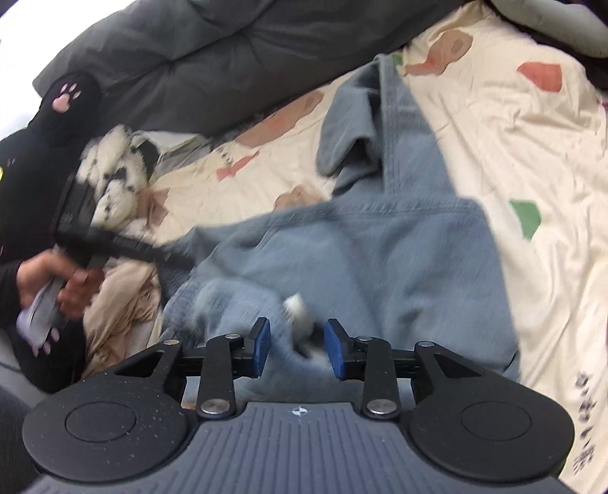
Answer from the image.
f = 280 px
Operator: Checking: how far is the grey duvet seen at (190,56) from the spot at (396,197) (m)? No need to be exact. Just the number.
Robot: 0.54
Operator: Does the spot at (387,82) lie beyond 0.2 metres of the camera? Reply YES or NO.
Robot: YES
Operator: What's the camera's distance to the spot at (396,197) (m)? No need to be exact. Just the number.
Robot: 0.26
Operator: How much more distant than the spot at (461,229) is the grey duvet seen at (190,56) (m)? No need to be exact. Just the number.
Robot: 0.24
